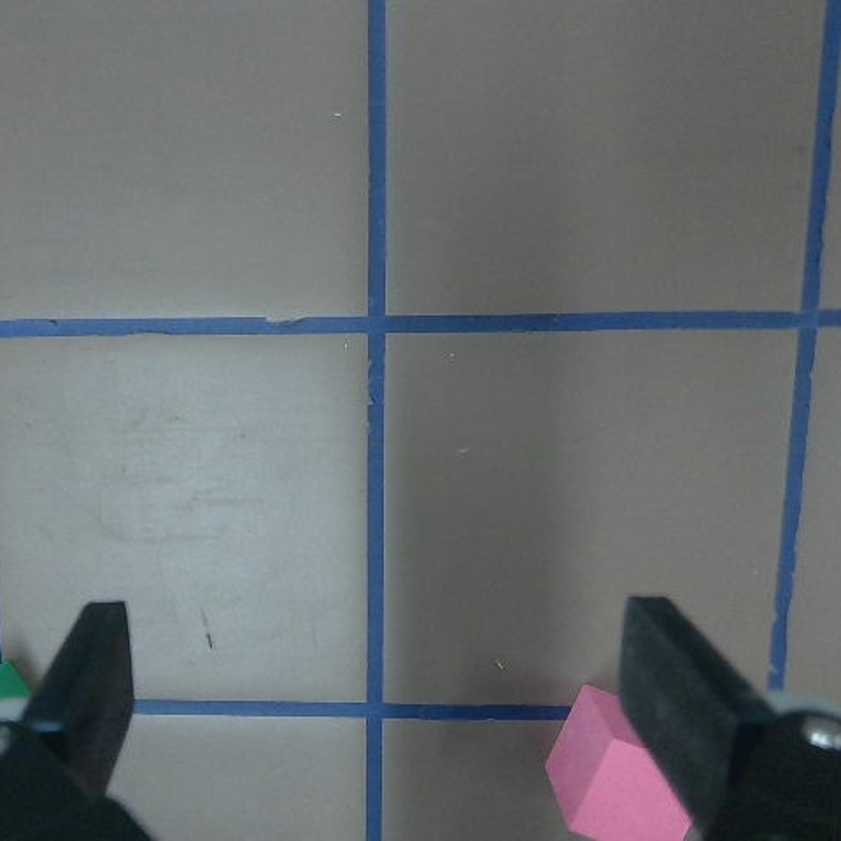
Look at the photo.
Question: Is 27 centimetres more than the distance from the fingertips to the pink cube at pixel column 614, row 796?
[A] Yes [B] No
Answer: [B] No

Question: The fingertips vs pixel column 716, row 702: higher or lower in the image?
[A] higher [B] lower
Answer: [A] higher

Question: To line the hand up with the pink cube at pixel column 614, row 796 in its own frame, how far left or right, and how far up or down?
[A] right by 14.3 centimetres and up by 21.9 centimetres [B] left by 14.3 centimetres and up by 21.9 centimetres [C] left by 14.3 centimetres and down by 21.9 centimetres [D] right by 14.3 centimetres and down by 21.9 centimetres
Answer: [D] right by 14.3 centimetres and down by 21.9 centimetres

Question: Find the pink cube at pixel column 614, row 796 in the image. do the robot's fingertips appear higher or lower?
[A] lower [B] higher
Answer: [B] higher

